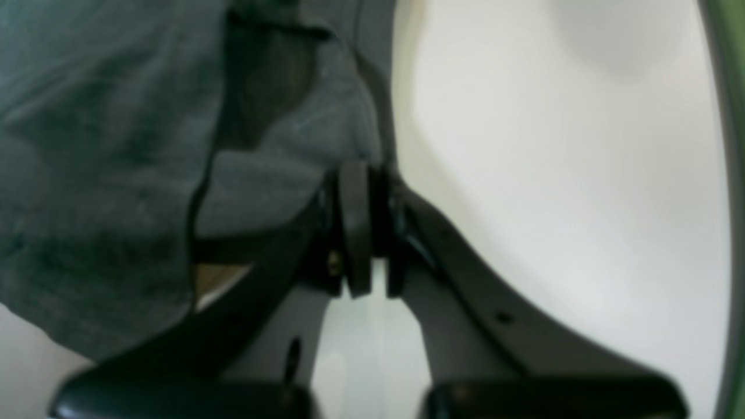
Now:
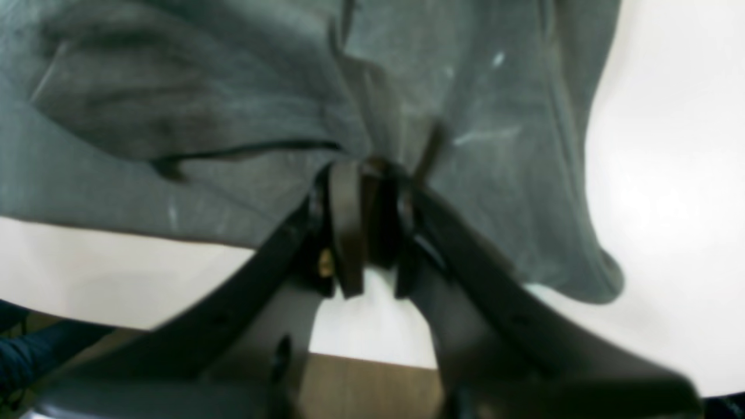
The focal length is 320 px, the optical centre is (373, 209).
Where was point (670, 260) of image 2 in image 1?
out of view
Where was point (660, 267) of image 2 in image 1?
out of view
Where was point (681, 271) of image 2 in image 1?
out of view
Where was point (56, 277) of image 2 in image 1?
out of view
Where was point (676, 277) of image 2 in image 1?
out of view
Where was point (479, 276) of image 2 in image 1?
on the gripper
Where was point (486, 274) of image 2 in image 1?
on the gripper
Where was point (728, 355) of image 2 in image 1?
out of view
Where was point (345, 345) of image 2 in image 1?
out of view
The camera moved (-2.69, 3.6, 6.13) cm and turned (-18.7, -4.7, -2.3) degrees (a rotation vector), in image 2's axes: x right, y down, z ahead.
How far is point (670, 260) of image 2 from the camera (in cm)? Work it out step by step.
In image 1: out of view, so can't triangulate
Depth by eye: about 10.7 cm
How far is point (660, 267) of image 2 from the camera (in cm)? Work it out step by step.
In image 1: out of view, so can't triangulate
Depth by eye: about 10.8 cm
